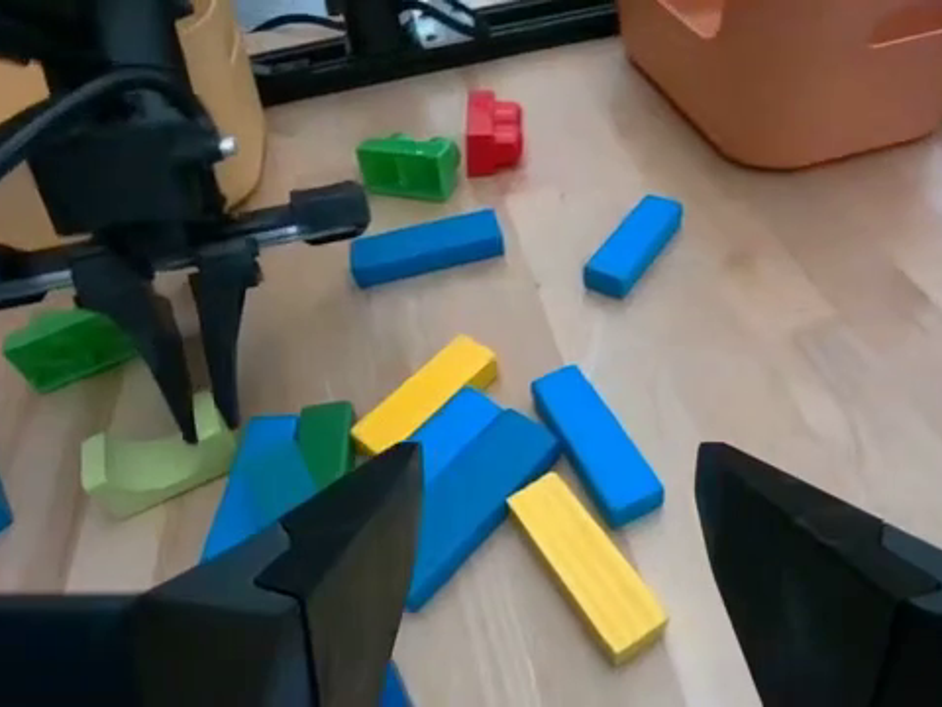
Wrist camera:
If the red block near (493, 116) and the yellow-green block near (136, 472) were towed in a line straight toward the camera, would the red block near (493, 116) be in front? no
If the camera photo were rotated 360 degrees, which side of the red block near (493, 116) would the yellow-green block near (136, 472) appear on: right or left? left
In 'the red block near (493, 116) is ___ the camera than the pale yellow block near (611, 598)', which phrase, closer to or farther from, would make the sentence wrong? closer to
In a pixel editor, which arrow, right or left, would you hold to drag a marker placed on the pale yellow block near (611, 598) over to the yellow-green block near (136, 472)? left
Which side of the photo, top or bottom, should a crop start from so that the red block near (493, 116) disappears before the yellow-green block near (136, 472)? top
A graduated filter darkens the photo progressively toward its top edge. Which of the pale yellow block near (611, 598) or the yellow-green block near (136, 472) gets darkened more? the yellow-green block
